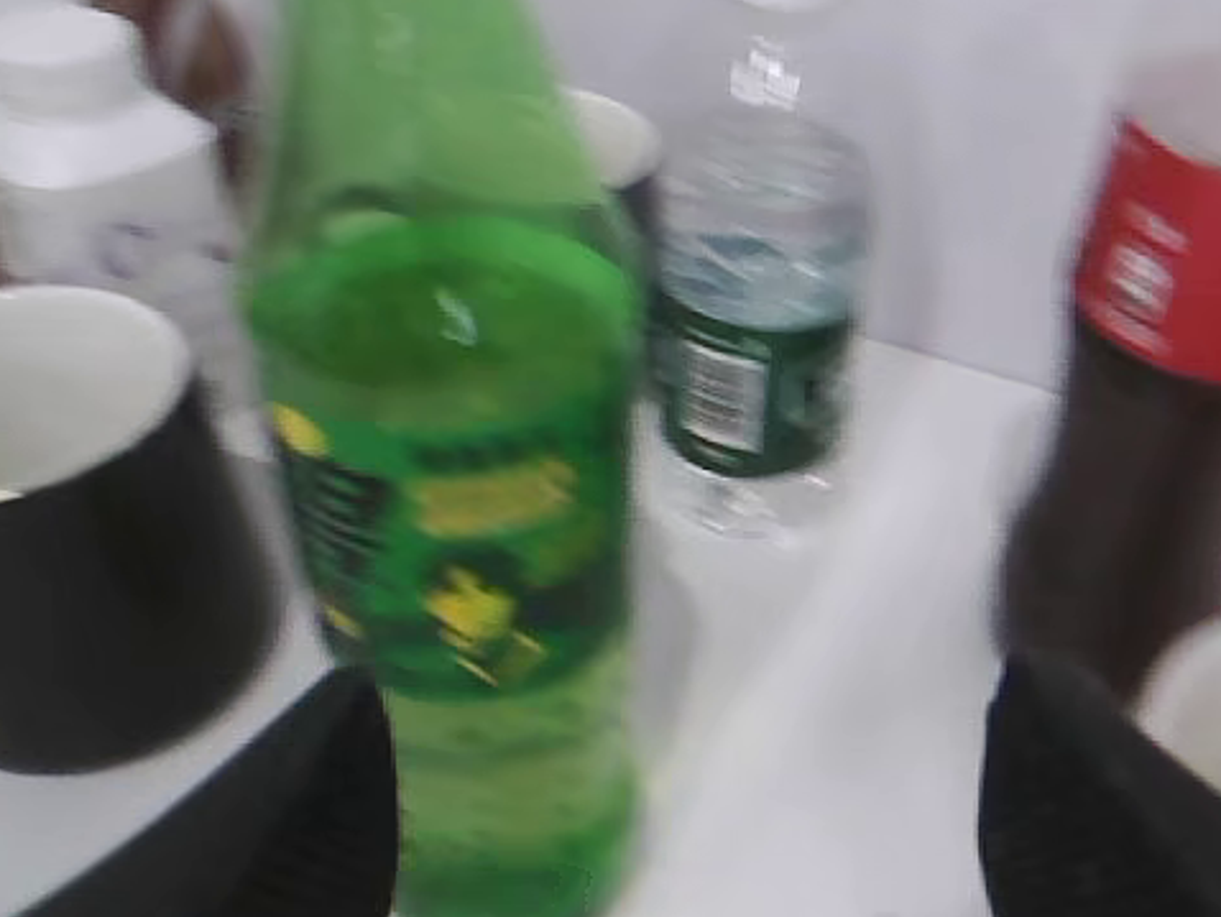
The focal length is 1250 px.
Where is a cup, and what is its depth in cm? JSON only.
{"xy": [80, 601], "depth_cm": 26.6}
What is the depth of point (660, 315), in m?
0.35
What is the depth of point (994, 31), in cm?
37.8
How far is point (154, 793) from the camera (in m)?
0.29
